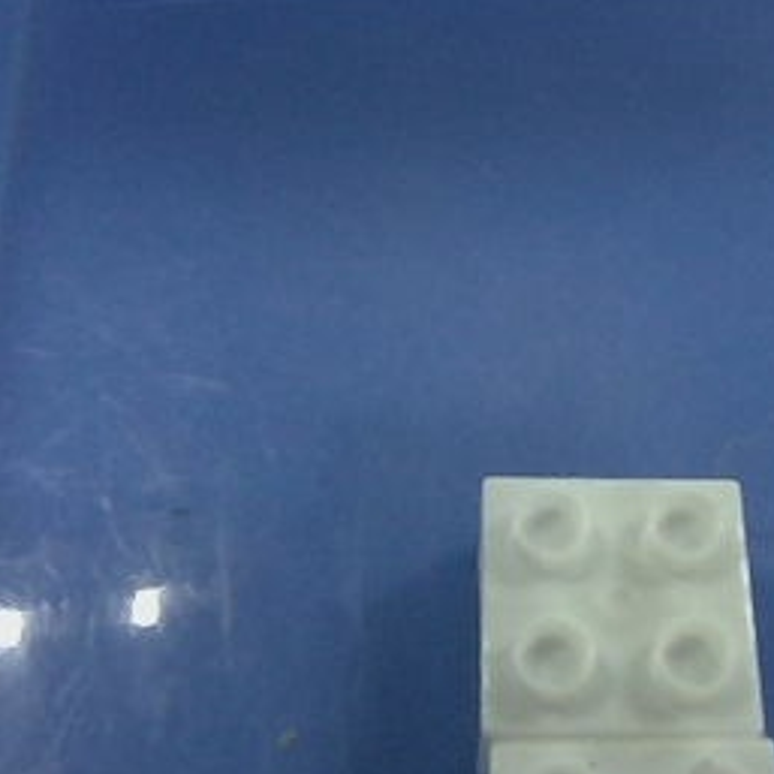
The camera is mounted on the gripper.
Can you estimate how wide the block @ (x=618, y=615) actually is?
about 3.1 cm

